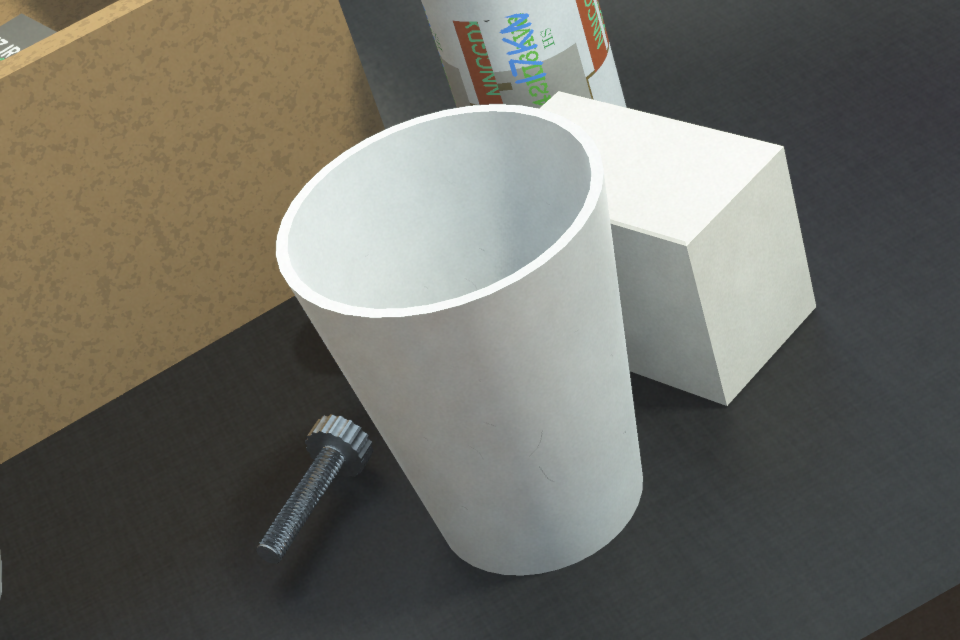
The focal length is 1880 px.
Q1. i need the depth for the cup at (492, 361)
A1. I'd say 44.8 centimetres.

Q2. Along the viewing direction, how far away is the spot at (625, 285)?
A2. Somewhere near 53.2 centimetres.

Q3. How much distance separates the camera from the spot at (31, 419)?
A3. 60.7 centimetres or so.

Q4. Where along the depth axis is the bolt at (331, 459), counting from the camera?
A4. Estimated at 54.9 centimetres.

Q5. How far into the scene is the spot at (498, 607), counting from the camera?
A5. Around 50.3 centimetres.

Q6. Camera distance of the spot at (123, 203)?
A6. Estimated at 58.8 centimetres.

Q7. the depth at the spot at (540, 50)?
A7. Looks like 57.2 centimetres.

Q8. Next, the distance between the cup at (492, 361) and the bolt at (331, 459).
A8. About 11.5 centimetres, straight-line.

